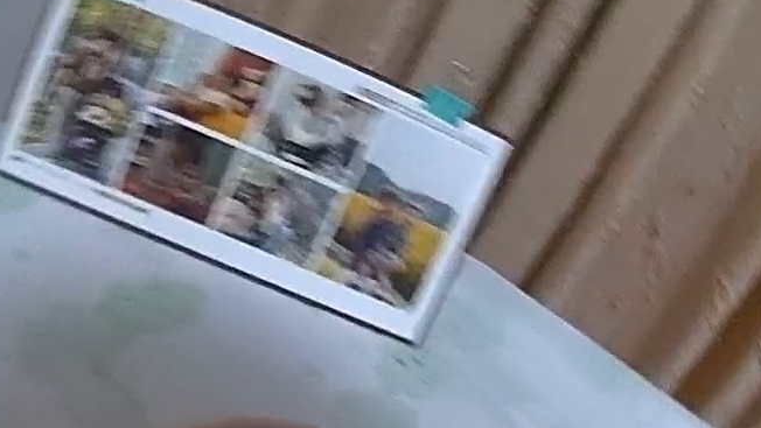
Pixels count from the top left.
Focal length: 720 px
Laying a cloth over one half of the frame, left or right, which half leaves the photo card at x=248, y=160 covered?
left

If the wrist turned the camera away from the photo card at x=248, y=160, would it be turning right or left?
right

